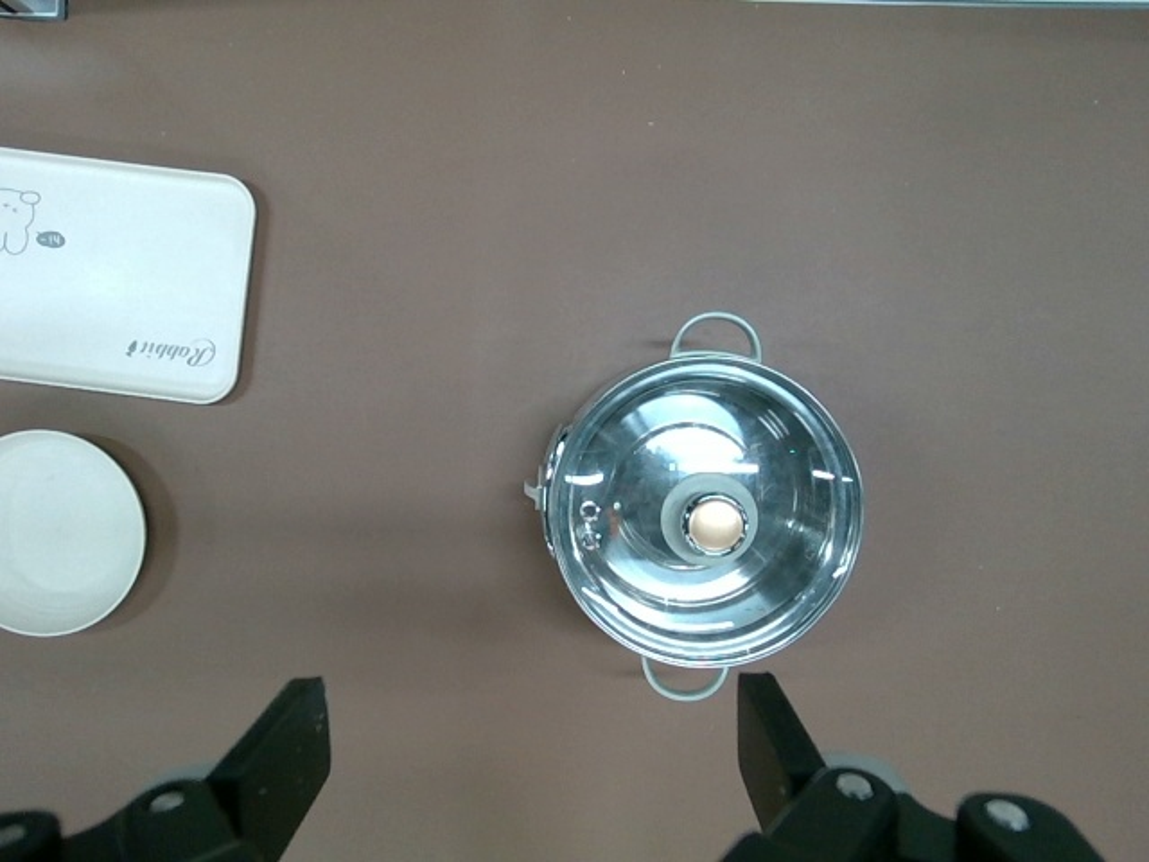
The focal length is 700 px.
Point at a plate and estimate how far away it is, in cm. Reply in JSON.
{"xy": [63, 534], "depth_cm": 67.6}
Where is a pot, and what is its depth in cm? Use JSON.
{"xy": [713, 523], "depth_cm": 48.7}
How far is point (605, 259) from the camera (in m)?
0.663
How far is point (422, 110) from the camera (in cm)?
66.2
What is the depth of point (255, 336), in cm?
67.2
